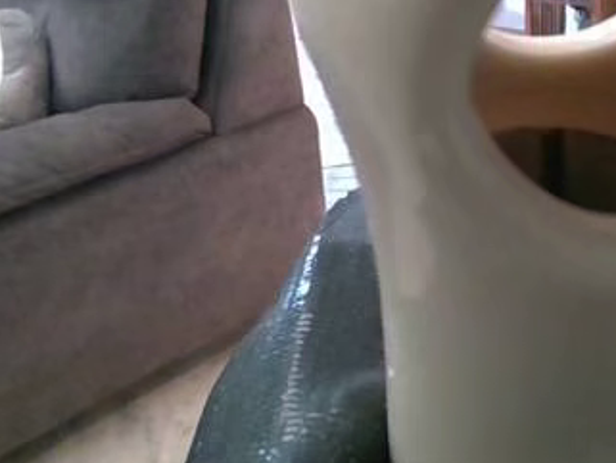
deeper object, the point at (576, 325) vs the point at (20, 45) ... The point at (20, 45)
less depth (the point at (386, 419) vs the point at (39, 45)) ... The point at (386, 419)
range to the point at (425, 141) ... 68 mm
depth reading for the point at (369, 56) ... 69 mm
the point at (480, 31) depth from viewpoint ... 67 mm
